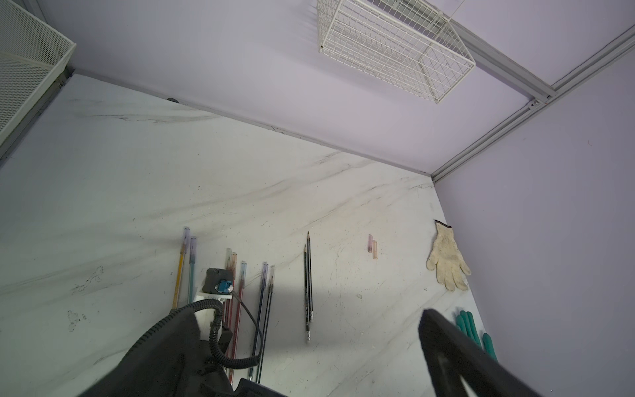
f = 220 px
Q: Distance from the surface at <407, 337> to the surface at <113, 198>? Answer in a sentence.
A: The Euclidean distance from the surface at <113, 198> to the surface at <407, 337> measures 69.0 centimetres.
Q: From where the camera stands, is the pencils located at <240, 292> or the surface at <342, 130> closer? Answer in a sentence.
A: Between the pencils located at <240, 292> and the surface at <342, 130>, the one that comes first in depth is the pencils located at <240, 292>.
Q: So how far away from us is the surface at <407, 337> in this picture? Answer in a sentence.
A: The estimated depth of the surface at <407, 337> from the camera is 53.4 centimetres.
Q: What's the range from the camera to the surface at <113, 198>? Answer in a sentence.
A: The z-distance from the camera to the surface at <113, 198> is 42.1 centimetres.
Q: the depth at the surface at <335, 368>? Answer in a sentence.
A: The distance between the lens and the surface at <335, 368> is 43.9 centimetres.
